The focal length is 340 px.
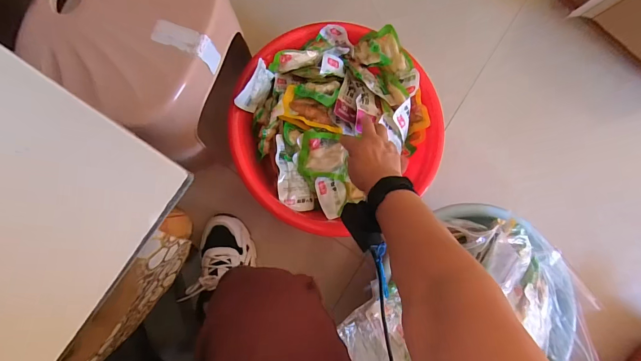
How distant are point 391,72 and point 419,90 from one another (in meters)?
0.06

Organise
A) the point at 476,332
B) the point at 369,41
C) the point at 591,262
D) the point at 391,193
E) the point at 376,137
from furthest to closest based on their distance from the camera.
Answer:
the point at 591,262
the point at 369,41
the point at 376,137
the point at 391,193
the point at 476,332

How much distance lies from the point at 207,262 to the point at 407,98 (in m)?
0.45

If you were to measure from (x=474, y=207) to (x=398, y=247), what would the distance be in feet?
1.09

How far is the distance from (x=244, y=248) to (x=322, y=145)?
0.23 m

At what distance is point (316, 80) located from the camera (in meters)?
0.63

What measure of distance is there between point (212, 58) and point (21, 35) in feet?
0.71

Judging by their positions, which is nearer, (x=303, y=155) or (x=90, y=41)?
(x=90, y=41)

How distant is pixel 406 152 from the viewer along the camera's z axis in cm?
64.7

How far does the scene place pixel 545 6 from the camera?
828 millimetres

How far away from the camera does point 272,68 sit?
0.59 meters

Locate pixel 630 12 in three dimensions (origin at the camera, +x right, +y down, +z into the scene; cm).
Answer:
(65.8, -35.6, 71.9)

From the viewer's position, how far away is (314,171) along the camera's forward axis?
608 mm

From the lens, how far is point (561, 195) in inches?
33.25

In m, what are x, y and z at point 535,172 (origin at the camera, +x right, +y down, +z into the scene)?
(0.552, -0.021, 0.868)

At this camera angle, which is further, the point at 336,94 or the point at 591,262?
the point at 591,262

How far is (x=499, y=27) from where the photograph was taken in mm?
825

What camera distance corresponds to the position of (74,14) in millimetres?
417

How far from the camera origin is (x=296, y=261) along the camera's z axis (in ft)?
2.93

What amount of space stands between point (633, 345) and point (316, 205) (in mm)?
726

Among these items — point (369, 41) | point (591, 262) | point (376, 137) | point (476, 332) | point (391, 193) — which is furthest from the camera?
point (591, 262)

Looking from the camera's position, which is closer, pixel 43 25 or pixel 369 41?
pixel 43 25

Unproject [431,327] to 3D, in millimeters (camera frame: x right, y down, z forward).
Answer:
(80, 106, 246)
